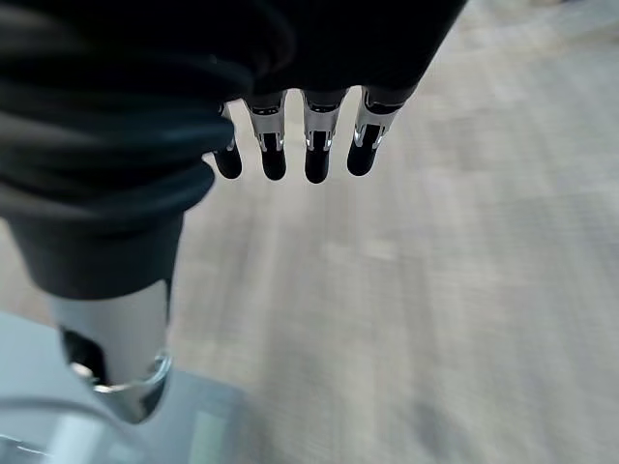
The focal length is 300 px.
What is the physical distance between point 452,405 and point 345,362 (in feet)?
0.624

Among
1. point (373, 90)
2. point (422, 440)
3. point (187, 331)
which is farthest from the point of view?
point (187, 331)

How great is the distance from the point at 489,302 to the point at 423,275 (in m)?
0.128

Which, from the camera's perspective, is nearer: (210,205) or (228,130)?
(228,130)

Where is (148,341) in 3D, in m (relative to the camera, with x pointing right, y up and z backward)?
(-0.045, -0.030, -0.096)

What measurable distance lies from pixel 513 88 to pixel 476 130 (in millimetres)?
194

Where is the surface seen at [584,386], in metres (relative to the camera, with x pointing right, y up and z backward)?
(0.487, -0.234, -0.501)

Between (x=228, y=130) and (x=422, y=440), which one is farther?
(x=422, y=440)

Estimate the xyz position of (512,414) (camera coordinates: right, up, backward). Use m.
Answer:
(0.363, -0.279, -0.504)

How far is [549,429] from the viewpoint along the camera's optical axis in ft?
1.587

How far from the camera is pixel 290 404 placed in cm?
57.4

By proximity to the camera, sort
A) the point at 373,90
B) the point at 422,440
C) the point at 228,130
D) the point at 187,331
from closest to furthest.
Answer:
the point at 228,130, the point at 373,90, the point at 422,440, the point at 187,331

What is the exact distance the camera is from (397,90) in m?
0.091

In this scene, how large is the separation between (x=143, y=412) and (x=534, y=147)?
95.2cm

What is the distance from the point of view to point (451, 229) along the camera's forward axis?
2.240ft

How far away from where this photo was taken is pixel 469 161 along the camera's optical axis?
764 millimetres

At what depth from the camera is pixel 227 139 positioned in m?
0.067

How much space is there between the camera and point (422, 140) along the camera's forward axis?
0.825 meters

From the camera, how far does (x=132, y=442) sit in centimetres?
31.4

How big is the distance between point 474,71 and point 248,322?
97.3 cm

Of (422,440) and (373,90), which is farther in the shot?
(422,440)

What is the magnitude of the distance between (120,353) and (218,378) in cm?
59.1

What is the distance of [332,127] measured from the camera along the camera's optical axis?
14.7cm
